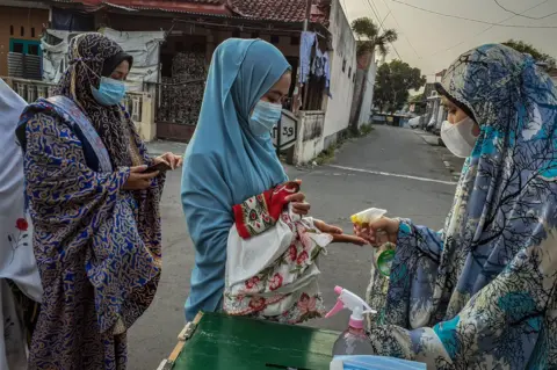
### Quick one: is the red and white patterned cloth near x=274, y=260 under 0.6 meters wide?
yes

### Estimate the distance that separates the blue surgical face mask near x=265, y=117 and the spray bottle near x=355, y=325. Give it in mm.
813 millimeters

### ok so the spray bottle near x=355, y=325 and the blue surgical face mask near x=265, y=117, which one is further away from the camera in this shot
the blue surgical face mask

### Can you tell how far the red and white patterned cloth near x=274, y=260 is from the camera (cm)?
181.9 centimeters

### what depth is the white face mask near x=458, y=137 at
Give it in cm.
172.0 centimeters

